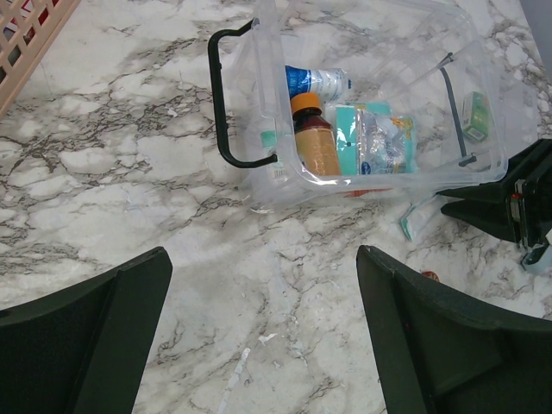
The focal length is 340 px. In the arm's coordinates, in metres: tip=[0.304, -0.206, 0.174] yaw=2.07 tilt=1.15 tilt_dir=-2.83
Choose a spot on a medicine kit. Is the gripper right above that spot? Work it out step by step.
Medicine kit: at (389, 51)
Where the gripper would land: (199, 274)
Gap right in the picture ≈ 0.228 m
Gap up in the picture ≈ 0.289 m
Picture right, in the arm's axes = (cos(yaw), sin(yaw)) = (cos(2.07), sin(2.07)) = (-0.479, 0.878)
Picture up, in the arm's axes = (-sin(yaw), cos(yaw)) = (-0.878, -0.479)
Move = gap right × picture right + gap up × picture up = 0.228 × (-0.479, 0.878) + 0.289 × (-0.878, -0.479) = (-0.363, 0.062) m
Goal = tip + move = (0.304, -0.206) + (-0.363, 0.062) = (-0.059, -0.144) m
Length of the move = √((-0.363)² + 0.062²) = 0.368 m
Lined up (within 0.02 m)? 0.368 ≥ 0.02, so no
